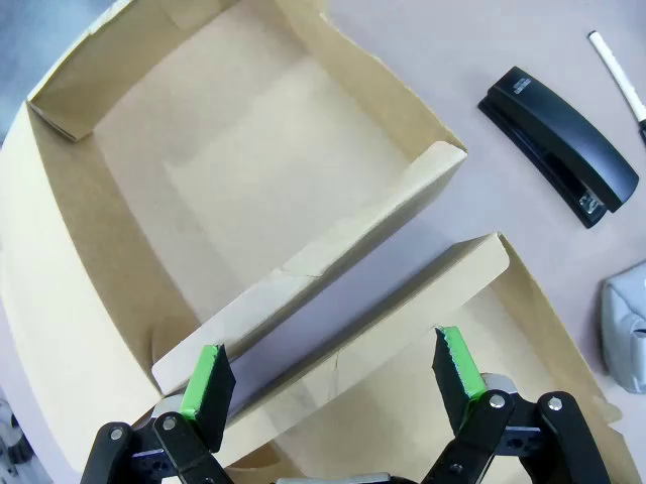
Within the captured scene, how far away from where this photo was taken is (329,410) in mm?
227

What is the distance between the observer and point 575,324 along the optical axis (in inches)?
8.32

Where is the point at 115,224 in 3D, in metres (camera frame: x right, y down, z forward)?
(-0.149, -0.017, 0.233)

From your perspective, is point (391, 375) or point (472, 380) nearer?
point (472, 380)

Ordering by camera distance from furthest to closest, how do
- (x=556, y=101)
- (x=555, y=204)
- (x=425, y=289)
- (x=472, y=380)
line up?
(x=555, y=204) > (x=556, y=101) > (x=425, y=289) > (x=472, y=380)

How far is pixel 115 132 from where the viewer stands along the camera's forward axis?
0.270 metres

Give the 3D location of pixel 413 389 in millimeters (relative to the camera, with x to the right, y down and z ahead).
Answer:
(58, 92, 220)

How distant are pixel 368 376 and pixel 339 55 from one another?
20.5cm

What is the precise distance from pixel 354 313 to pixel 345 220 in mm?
94

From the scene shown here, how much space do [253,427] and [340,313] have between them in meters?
0.103

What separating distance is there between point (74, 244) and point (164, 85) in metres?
0.164

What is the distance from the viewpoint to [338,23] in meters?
0.253

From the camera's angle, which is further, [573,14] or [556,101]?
[573,14]

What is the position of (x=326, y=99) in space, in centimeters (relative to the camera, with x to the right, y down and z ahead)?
(0.2, -10.6, 24.7)

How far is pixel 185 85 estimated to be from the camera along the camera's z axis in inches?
10.38

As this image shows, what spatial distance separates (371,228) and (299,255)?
3.3 centimetres

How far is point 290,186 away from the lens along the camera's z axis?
0.805 feet

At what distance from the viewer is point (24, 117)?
0.191 m

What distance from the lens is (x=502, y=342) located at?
21.4 cm

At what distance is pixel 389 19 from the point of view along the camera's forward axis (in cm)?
24.8

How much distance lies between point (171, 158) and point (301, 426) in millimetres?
218

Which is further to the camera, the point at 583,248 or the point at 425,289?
the point at 583,248

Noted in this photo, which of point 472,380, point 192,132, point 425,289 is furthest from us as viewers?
point 192,132
